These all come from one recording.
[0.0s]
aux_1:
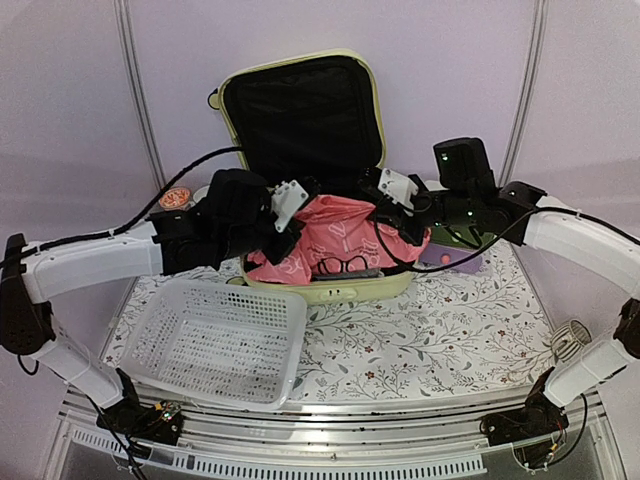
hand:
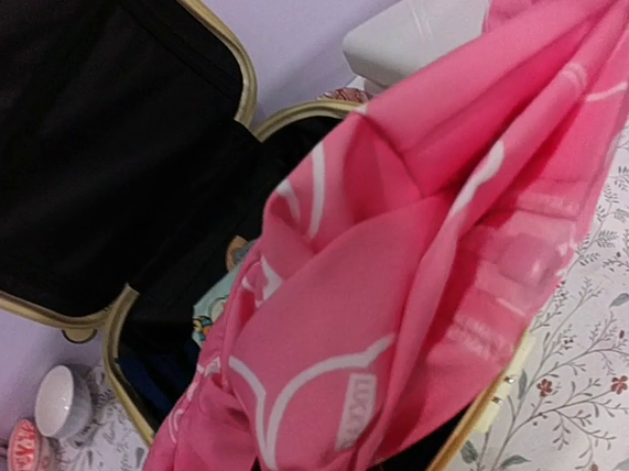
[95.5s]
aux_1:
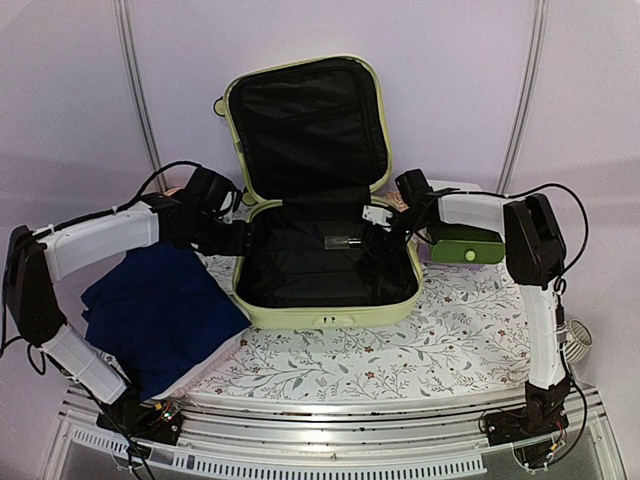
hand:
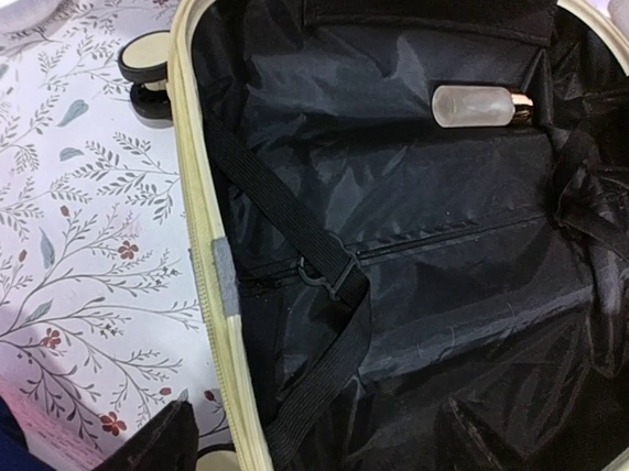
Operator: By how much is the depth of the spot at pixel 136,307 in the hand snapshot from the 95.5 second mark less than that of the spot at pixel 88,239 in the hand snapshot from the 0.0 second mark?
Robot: 6.2 inches
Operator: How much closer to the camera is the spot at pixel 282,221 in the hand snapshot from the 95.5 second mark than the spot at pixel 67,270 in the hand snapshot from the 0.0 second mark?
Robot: 5.9 inches
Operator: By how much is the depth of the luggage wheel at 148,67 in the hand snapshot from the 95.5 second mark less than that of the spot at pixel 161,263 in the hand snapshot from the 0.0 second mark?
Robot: 8.5 inches
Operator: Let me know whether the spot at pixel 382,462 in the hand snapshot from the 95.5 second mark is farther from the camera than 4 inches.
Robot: yes
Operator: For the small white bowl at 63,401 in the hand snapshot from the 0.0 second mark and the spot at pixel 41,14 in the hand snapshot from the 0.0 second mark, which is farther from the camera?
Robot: the small white bowl at 63,401 in the hand snapshot from the 0.0 second mark
